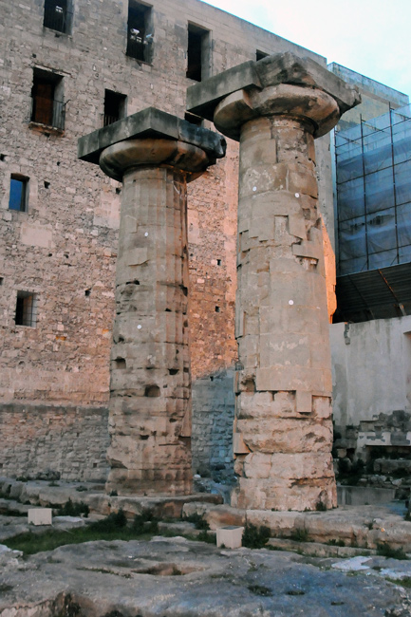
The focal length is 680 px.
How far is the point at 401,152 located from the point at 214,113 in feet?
49.8

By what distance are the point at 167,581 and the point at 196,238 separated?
582 inches

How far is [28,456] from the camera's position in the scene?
15.7 meters

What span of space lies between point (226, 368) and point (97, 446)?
15.1ft

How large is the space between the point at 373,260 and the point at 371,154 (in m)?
3.84

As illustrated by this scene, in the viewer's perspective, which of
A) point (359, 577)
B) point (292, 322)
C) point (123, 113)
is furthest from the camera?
point (123, 113)

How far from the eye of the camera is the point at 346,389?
1684 cm

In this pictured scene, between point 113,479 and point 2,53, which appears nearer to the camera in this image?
point 113,479

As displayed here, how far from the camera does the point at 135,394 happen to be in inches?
397

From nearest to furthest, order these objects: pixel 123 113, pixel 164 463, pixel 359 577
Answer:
1. pixel 359 577
2. pixel 164 463
3. pixel 123 113

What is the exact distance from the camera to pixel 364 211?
77.2 ft

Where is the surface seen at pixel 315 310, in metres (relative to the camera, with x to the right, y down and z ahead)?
(1.35, 0.03, 8.34)

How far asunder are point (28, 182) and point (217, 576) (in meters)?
13.4

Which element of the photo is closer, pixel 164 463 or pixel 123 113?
pixel 164 463

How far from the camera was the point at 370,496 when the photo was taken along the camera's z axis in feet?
44.9

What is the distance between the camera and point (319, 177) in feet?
75.8

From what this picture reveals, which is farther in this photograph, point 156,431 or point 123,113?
point 123,113

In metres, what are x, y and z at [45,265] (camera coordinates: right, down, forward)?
(-3.94, -1.06, 16.73)

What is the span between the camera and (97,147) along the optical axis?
10703mm

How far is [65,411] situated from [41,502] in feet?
19.9

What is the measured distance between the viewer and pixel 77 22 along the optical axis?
18453 mm

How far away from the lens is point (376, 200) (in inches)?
909

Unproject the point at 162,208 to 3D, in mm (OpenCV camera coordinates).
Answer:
(-672, -1576, 10727)
